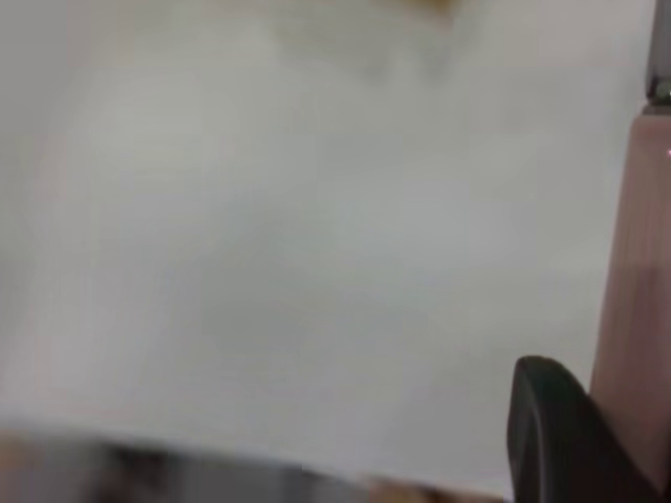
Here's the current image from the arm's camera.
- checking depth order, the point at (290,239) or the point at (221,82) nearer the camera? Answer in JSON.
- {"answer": "point at (221,82)"}
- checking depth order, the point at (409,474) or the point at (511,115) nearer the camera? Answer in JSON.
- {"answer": "point at (511,115)"}
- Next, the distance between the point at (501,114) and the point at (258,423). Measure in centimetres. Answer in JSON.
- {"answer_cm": 21.6}
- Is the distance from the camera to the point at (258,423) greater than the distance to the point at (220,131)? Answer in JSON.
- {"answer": true}
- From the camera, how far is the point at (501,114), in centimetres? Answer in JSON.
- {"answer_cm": 24.0}
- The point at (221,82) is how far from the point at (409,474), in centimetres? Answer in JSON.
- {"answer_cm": 29.5}
